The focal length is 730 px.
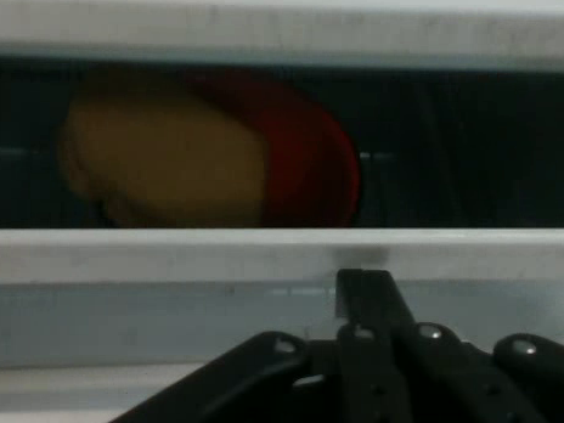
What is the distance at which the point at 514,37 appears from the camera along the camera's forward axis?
0.218m

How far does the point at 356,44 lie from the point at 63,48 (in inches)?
3.27

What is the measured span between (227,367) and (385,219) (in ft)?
1.227

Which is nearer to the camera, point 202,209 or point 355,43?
point 355,43

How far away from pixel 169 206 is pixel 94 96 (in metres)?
0.068

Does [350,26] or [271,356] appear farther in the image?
[350,26]

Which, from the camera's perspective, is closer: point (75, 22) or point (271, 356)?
point (271, 356)

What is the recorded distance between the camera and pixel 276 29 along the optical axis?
205mm

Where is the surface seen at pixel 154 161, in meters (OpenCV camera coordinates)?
(-0.066, -0.026, 0.378)

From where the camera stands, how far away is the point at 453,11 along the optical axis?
208mm

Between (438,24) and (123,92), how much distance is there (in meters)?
0.207

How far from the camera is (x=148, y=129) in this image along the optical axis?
0.378 m

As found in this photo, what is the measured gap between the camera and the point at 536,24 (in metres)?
0.216

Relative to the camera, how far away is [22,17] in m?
0.191

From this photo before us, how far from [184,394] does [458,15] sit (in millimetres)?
140

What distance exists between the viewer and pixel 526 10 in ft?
0.697

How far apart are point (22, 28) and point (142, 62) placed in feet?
0.112

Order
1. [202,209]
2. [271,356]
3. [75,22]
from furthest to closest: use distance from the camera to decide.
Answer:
[202,209]
[75,22]
[271,356]

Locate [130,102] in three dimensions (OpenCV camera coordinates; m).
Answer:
(-0.078, -0.056, 0.376)

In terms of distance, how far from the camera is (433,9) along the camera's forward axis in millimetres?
207

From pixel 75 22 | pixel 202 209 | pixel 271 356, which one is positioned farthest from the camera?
pixel 202 209

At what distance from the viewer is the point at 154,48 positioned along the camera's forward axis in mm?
204

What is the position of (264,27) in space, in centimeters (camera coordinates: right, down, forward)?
(-0.5, -5.2, 20.4)
